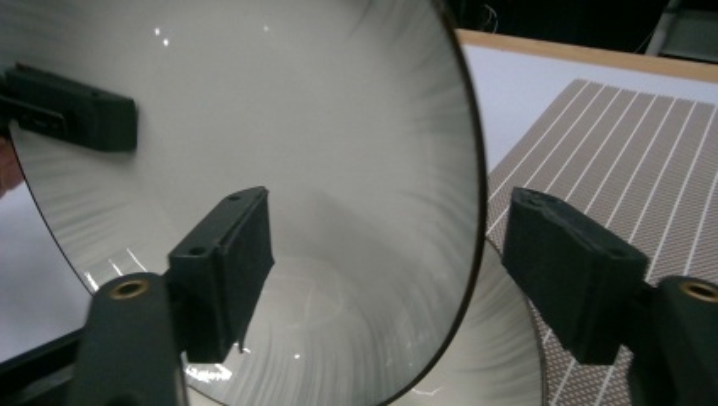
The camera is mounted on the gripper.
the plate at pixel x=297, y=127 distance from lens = 12.2 centimeters
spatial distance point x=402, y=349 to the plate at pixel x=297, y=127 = 7.6 centimeters
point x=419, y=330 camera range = 10.0 centimeters
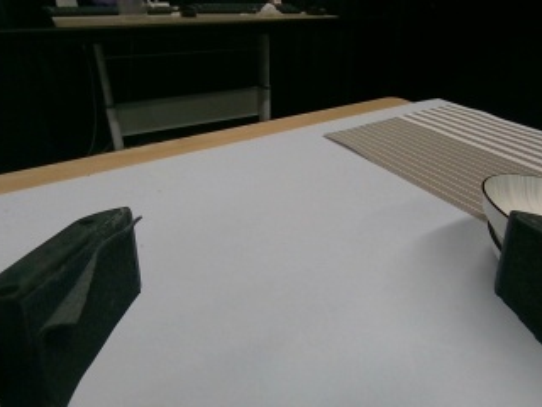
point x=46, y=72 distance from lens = 142.5 centimeters
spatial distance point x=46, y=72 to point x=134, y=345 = 155.2 centimeters
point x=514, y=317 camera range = 23.9 centimeters
